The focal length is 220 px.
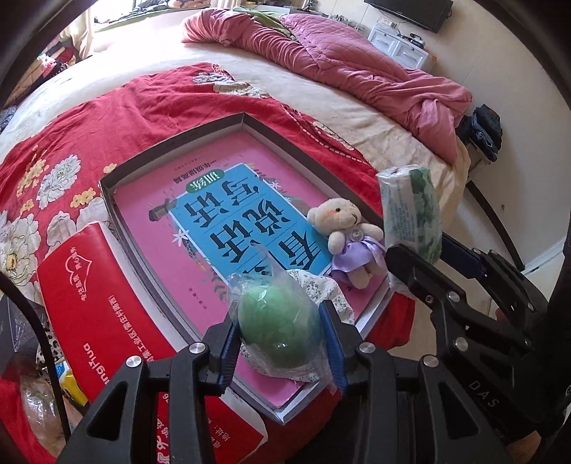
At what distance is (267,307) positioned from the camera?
0.295 ft

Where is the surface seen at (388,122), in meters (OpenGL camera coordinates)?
(0.278, 0.339, -0.462)

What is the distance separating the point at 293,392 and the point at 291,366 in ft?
0.323

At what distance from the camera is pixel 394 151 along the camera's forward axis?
0.390m

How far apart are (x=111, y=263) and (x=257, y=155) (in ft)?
0.757

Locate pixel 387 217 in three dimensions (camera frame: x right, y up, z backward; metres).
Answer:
(0.059, 0.019, -0.114)

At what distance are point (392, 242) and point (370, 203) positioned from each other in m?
0.192

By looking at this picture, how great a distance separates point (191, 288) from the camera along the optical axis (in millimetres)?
184

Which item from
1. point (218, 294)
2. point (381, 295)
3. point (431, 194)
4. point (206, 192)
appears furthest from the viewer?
point (206, 192)

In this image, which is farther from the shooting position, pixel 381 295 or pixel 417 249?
pixel 381 295

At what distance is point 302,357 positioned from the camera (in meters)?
0.088

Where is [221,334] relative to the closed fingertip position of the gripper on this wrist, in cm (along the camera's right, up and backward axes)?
(-2.7, -0.2, 4.3)

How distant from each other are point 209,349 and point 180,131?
0.319 metres

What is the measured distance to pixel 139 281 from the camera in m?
0.130

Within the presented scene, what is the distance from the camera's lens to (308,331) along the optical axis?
0.300 feet

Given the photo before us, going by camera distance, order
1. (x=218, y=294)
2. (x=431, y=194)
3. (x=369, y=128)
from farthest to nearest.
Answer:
(x=369, y=128) > (x=218, y=294) > (x=431, y=194)

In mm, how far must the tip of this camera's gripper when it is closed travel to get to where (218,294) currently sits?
82

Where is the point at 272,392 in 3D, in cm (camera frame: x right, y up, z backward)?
(-0.9, -11.9, -15.5)

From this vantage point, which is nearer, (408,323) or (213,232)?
(213,232)

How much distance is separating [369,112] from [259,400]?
0.623 meters

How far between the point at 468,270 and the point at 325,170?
19.4 centimetres

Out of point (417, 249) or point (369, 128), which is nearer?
point (417, 249)

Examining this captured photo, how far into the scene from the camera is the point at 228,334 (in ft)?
0.286

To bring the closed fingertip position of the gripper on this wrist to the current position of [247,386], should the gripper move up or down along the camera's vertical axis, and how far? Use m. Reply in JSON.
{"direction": "down", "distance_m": 0.078}

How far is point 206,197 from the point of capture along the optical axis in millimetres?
230

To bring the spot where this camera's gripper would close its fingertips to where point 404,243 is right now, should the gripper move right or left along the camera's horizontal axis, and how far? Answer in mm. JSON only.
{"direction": "right", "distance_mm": 69}

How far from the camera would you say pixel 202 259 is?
7.79 inches
